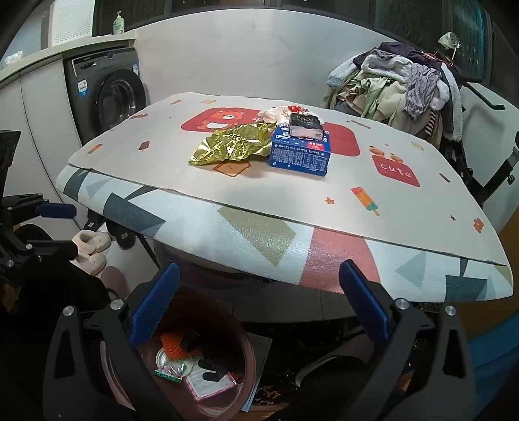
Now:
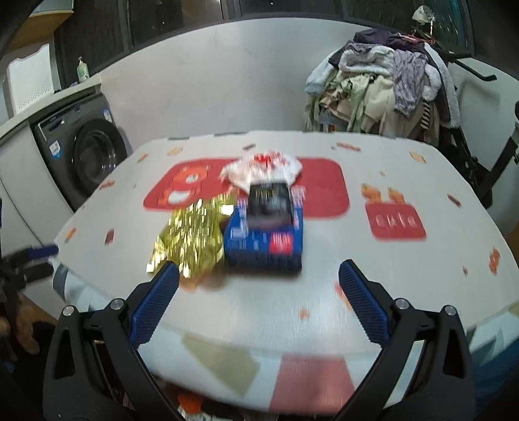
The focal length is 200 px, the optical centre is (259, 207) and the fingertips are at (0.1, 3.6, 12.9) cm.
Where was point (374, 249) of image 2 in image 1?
[379, 178]
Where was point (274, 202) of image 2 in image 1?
[311, 124]
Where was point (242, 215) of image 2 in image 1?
[284, 130]
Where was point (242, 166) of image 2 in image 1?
[278, 111]
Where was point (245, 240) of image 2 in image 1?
[288, 140]
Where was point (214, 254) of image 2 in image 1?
[262, 147]
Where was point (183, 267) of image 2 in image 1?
[230, 156]
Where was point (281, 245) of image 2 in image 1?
[316, 146]
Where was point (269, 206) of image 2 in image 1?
[307, 124]
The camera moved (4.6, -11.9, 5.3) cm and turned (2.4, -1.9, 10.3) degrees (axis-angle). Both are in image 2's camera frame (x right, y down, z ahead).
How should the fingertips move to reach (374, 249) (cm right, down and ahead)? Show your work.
Match in image 1: (379, 178)
Lens distortion: too large to triangulate
Depth by eye ≈ 21.5 cm
Right of the camera ≈ 14.2 cm
Down from the camera ≈ 5.2 cm
From the fingertips = (right, down, depth) - fingertips = (14.2, 5.2, 21.5) - (0.1, 3.6, 12.9) = (14.1, 1.6, 8.6) cm
Between the fingers? no
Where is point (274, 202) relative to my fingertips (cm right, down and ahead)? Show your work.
Match in image 1: (311, 124)
Lens distortion: too large to triangulate
Depth by eye ≈ 21.9 cm
Right of the camera = (x - centre x) * depth / focal length = (274 - 259) * 21.9 / 200 = 1.6 cm
Down from the camera = (y - centre y) * depth / focal length = (202 - 207) * 21.9 / 200 = -0.5 cm
From the fingertips = (right, down, depth) - fingertips = (1.6, -0.5, 21.9) - (0.1, 3.6, 12.9) = (1.5, -4.1, 9.0) cm
Between the fingers? no
